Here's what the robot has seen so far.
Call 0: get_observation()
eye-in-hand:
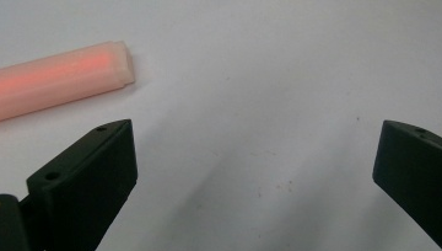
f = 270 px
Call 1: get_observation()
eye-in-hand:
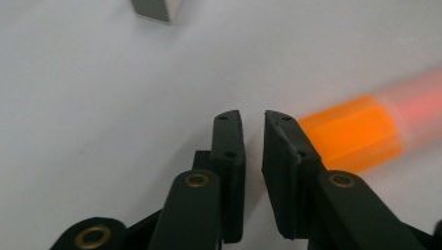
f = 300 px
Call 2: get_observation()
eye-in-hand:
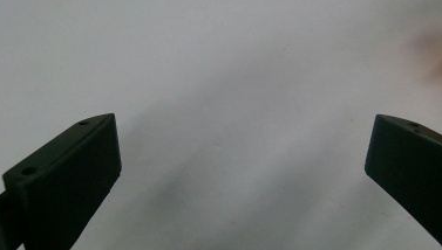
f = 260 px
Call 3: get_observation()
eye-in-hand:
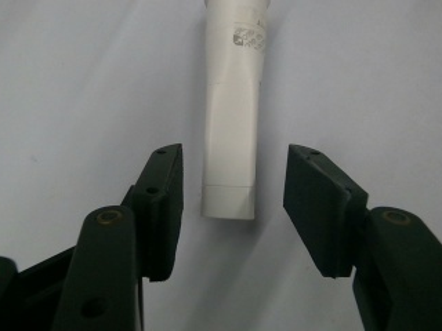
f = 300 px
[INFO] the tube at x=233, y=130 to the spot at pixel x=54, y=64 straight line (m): 0.10
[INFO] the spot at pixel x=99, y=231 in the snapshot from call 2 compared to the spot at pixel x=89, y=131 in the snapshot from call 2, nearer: spot at pixel x=89, y=131 in the snapshot from call 2
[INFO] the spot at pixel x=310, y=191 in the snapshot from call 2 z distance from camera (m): 0.12
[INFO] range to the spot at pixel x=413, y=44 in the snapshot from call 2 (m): 0.14
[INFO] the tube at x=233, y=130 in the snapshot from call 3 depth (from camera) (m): 0.11
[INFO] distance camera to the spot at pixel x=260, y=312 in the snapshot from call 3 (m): 0.13
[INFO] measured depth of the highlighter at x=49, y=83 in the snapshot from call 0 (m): 0.14
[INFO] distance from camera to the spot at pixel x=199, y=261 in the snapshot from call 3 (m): 0.13
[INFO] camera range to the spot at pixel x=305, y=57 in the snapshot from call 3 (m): 0.13
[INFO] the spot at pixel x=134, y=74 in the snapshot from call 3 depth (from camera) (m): 0.14
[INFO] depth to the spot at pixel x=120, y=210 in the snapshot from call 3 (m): 0.07
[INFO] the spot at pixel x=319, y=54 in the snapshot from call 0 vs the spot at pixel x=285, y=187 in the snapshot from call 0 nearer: spot at pixel x=285, y=187 in the snapshot from call 0
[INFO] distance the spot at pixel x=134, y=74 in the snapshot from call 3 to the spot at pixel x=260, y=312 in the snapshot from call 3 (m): 0.12
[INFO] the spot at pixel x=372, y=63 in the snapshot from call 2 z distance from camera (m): 0.14
